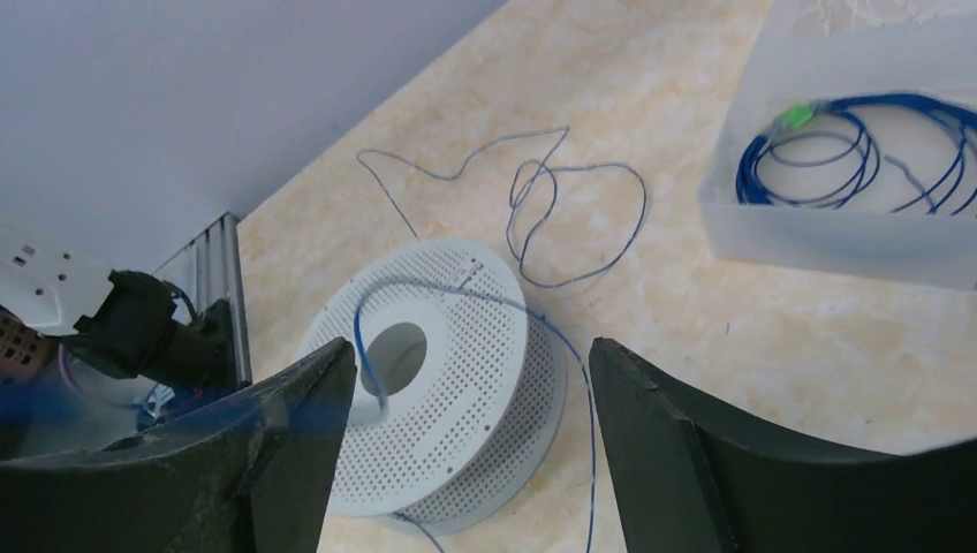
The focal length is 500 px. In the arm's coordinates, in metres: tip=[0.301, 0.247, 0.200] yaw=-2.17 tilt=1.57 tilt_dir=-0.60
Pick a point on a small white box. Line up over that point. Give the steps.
Small white box: at (812, 63)
Where the gripper would land: (626, 509)
Offset right in the image: about 0.195 m
Offset up in the image: about 0.261 m
Image right, in the arm's axes = (cos(yaw), sin(yaw)) = (cos(-2.17), sin(-2.17)) = (-0.564, -0.826)
Image up, in the arm's axes = (-sin(yaw), cos(yaw)) = (0.826, -0.564)
Move = offset right * image right + offset up * image up = 0.195 * (-0.564, -0.826) + 0.261 * (0.826, -0.564) = (0.106, -0.308) m
Target = tip + move = (0.301, 0.247) + (0.106, -0.308) = (0.407, -0.061) m
Length of the move = sqrt(0.106^2 + (-0.308)^2) = 0.326 m
Already lined up (within 0.02 m)? 0.326 >= 0.02, so no
